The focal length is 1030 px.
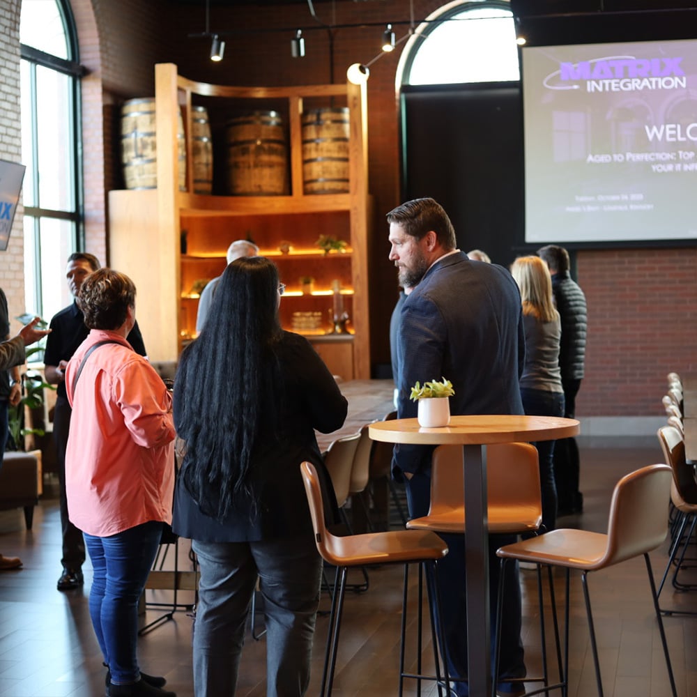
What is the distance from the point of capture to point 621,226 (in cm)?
1064

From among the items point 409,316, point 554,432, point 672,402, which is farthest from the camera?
point 672,402

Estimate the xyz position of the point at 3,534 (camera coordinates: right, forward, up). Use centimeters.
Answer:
(-226, 674, -122)

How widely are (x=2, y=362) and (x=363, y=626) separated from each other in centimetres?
200

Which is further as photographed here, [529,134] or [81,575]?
[529,134]

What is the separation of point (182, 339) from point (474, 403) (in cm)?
718

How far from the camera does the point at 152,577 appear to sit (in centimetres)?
472

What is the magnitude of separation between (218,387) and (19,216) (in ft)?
21.3

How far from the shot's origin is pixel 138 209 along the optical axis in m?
9.95

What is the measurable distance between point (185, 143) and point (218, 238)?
1.36 meters

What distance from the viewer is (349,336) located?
10383 mm

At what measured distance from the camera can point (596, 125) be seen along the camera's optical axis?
10.6m

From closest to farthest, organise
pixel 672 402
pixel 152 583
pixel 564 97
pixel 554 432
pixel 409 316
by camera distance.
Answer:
pixel 554 432 → pixel 409 316 → pixel 152 583 → pixel 672 402 → pixel 564 97

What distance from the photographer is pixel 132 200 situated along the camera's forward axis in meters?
9.96

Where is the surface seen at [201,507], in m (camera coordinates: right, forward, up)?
(-0.40, 2.77, -0.43)

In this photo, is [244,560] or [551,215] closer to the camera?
[244,560]

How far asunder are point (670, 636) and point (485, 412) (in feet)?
5.54

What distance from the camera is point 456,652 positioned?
330 cm

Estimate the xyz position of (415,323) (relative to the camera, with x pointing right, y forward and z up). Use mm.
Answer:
(210, 3219, 77)

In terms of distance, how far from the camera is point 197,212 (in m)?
10.2

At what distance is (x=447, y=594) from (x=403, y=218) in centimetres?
122

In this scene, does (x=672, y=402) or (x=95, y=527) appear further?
(x=672, y=402)

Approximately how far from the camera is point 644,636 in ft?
14.1
